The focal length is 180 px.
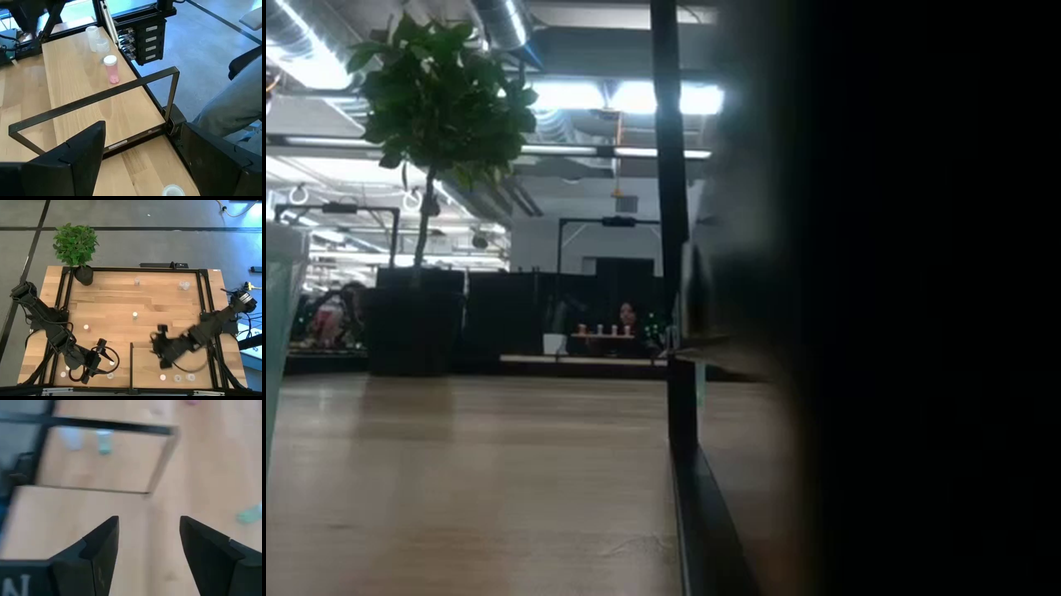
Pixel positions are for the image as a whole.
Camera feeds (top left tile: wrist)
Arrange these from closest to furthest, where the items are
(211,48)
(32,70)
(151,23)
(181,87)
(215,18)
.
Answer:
(32,70) → (151,23) → (181,87) → (211,48) → (215,18)

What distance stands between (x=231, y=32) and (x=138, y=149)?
2.33m

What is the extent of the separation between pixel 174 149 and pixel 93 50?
0.33 m

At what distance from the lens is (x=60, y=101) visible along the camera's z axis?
38.1 centimetres

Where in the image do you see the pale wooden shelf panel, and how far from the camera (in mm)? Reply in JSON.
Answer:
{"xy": [77, 82], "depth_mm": 419}

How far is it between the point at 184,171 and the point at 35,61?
1.771 ft

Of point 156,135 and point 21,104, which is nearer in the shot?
point 156,135

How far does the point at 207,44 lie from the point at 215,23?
1.697 ft

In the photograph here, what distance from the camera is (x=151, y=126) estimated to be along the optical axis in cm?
32.4

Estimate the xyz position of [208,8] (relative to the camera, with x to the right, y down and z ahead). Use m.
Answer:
(1.143, -1.312, 2.606)

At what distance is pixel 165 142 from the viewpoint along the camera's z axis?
1.156ft

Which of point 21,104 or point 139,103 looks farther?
point 21,104

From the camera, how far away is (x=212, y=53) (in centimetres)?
188.7

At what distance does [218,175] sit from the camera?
69 mm

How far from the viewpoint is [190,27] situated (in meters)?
2.27

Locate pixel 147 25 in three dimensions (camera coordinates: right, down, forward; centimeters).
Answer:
(6.1, -27.6, 67.5)

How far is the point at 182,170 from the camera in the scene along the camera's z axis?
31.5cm

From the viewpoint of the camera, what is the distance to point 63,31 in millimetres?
617
